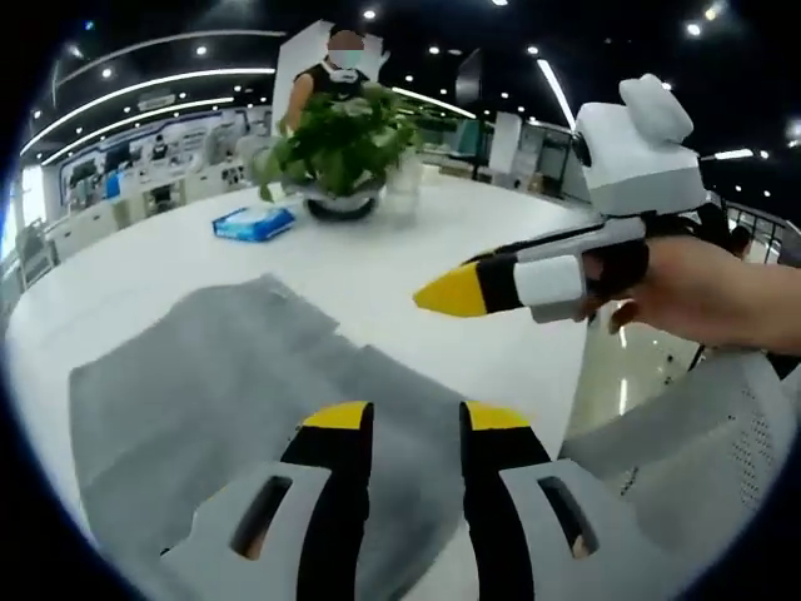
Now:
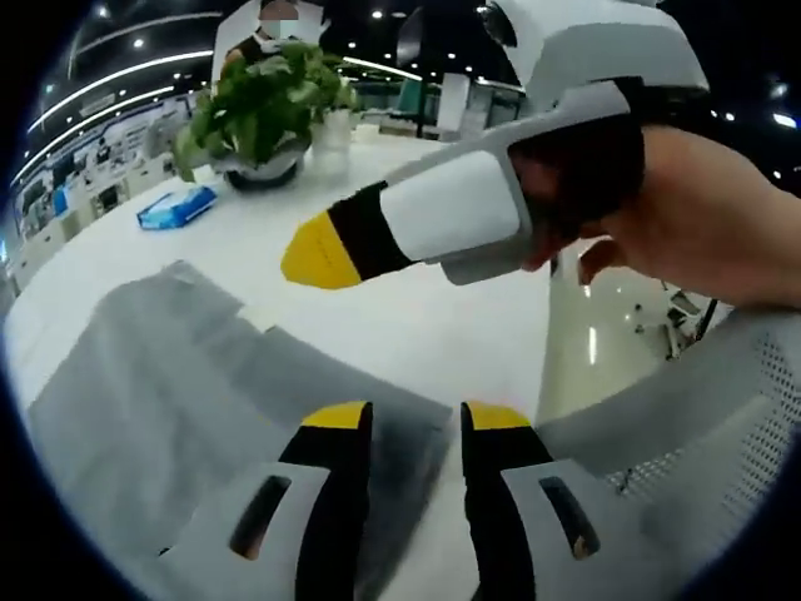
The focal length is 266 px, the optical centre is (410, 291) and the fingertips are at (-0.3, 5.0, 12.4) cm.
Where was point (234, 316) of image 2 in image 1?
[331, 333]
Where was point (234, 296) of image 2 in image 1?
[329, 315]
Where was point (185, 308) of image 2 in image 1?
[281, 319]
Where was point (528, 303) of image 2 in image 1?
[569, 340]
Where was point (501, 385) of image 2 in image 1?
[543, 401]
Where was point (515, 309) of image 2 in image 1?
[558, 345]
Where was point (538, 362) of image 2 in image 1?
[572, 385]
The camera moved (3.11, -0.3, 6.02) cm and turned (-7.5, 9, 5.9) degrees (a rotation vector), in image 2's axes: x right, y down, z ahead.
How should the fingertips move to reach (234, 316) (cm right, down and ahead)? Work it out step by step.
Same point in image 1: (331, 333)
Lens distortion: too large to triangulate
Depth by eye ~ 18.8 cm
Right of the camera ~ -14.9 cm
Down from the camera ~ 2.1 cm
Offset = (right, down, depth) - fingertips = (-14.9, 2.1, 18.8) - (-0.3, 5.0, 12.4) = (-14.6, -2.9, 6.4) cm
Is that point where the fingertips would close? no
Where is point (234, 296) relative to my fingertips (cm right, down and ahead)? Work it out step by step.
Same point in image 1: (329, 315)
Lens distortion: too large to triangulate
Depth by eye ~ 20.7 cm
Right of the camera ~ -16.3 cm
Down from the camera ~ 0.5 cm
Offset = (right, down, depth) - fingertips = (-16.3, 0.5, 20.7) - (-0.3, 5.0, 12.4) = (-16.0, -4.5, 8.3) cm
Is that point where the fingertips would close? no
